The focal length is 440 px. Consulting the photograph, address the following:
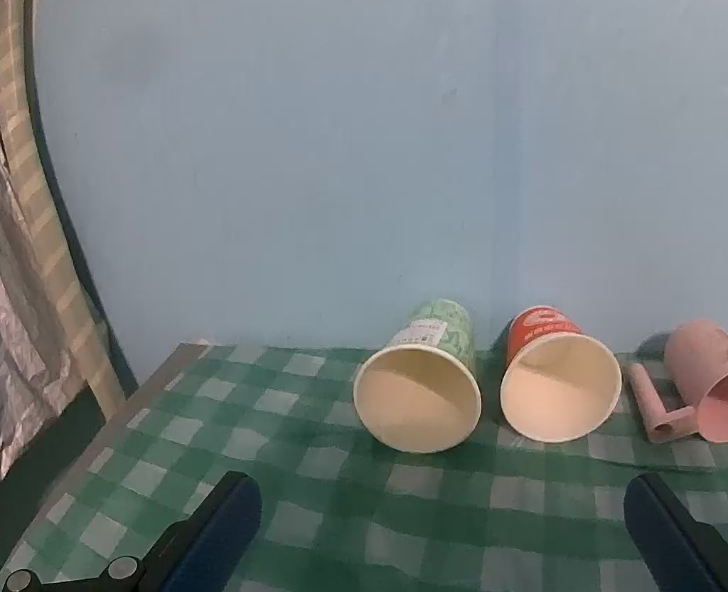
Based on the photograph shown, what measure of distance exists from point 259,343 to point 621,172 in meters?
0.402

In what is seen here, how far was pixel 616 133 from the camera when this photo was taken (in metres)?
0.307

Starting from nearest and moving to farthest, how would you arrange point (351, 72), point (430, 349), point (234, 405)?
1. point (430, 349)
2. point (351, 72)
3. point (234, 405)

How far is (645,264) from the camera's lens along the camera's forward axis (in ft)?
1.128

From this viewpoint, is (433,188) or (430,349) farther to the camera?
(433,188)

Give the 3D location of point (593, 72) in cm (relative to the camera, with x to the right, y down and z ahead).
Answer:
(17.9, -19.3, 29.3)

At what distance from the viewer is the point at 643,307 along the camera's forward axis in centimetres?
36.0

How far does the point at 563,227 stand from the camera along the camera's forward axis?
35.2 centimetres

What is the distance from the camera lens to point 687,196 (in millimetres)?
308

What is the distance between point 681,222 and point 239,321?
460 mm

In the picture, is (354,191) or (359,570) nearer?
(359,570)

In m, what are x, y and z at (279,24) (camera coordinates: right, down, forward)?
(-0.086, -0.245, 0.337)

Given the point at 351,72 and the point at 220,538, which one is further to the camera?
the point at 351,72

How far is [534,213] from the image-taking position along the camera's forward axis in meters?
0.354

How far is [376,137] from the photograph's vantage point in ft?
1.188

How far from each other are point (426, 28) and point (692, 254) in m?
0.315

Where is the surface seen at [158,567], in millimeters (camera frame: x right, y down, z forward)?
(-42, 49, 65)

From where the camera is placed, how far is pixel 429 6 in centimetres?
30.5

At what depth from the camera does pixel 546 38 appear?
0.959 feet

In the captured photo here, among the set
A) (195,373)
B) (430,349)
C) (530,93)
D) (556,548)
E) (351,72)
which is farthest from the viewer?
(195,373)

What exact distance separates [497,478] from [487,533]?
0.156 feet

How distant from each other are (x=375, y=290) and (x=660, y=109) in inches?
12.31

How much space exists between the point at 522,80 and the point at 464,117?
58mm
